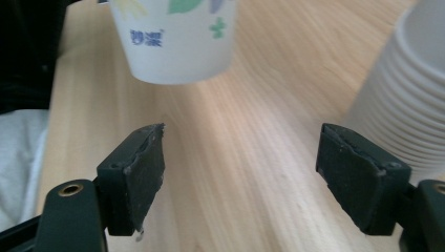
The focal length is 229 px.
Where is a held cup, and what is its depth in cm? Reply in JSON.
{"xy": [175, 36], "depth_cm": 9.3}
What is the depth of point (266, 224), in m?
0.17
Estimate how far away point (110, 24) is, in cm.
34.3
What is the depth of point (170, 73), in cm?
10.3
